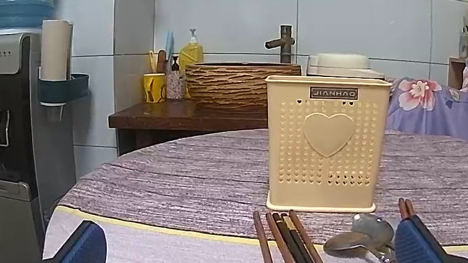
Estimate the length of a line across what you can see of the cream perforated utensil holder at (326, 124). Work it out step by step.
Actual size ≈ 13.0 cm
Opposite edges: (269, 142), (382, 145)
Apparent size = √((382 − 269)² + (145 − 142)²) = 113 px
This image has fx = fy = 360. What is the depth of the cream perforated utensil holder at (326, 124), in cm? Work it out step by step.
Depth = focal length × actual size ÷ apparent size = 360 × 13.0 ÷ 113 = 41.4 cm
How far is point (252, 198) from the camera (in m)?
0.456
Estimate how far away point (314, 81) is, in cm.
38.8
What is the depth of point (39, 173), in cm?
90.0
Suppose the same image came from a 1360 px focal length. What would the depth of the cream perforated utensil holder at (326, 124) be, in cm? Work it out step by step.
Depth = focal length × actual size ÷ apparent size = 1360 × 13.0 ÷ 113 = 156.5 cm
